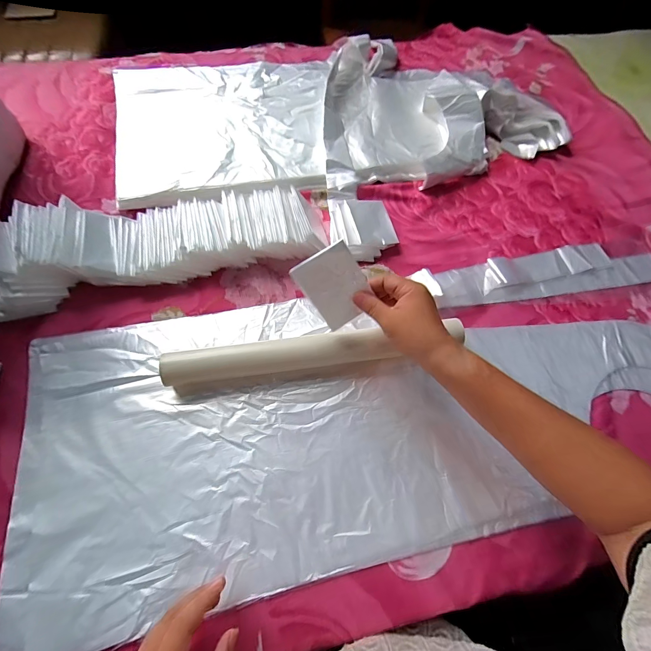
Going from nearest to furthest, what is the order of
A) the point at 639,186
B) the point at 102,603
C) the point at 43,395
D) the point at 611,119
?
the point at 102,603 → the point at 43,395 → the point at 639,186 → the point at 611,119

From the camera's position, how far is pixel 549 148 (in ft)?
1.880

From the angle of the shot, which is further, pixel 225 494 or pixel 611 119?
pixel 611 119

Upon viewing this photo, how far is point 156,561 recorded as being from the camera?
12.88 inches

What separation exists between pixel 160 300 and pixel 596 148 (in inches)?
31.02

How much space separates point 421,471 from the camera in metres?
0.374

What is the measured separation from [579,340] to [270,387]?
42.0 cm

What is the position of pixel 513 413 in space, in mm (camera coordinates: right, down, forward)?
(164, 77, 287)

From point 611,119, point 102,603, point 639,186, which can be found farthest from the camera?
point 611,119

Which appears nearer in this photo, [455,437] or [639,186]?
[455,437]

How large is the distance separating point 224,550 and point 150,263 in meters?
0.340

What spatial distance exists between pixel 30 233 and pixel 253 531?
433 mm

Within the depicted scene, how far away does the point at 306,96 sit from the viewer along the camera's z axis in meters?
0.593

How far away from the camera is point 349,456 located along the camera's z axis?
37.7 centimetres

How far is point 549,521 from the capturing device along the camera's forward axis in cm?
35.7

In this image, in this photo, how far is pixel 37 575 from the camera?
31.6 centimetres

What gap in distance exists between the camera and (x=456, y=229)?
516 millimetres

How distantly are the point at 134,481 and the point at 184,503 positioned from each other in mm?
60

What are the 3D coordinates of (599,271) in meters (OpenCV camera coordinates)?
(0.412, -0.080, 0.493)

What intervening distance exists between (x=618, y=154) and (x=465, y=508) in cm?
65.8

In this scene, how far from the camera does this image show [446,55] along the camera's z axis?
2.260ft

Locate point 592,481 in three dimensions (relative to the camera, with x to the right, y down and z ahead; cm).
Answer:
(20.3, 11.9, 25.1)

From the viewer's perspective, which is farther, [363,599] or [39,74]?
[39,74]
